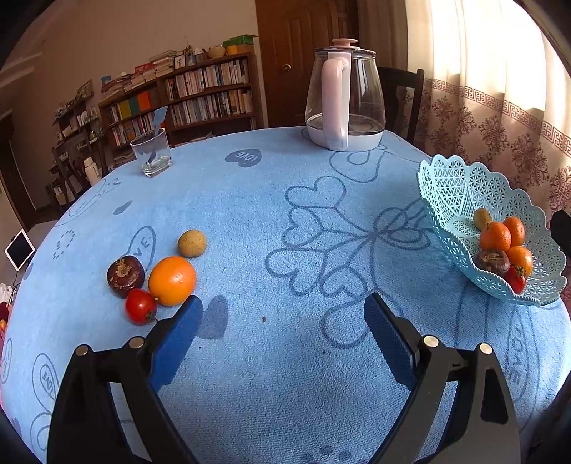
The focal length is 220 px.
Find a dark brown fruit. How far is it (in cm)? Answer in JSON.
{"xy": [125, 274], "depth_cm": 15.9}
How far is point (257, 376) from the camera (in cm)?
11.6
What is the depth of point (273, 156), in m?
0.339
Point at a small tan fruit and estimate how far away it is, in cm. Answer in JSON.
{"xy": [193, 240], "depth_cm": 18.5}
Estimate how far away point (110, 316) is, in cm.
14.5
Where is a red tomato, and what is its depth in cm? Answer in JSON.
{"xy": [139, 303], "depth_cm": 13.6}
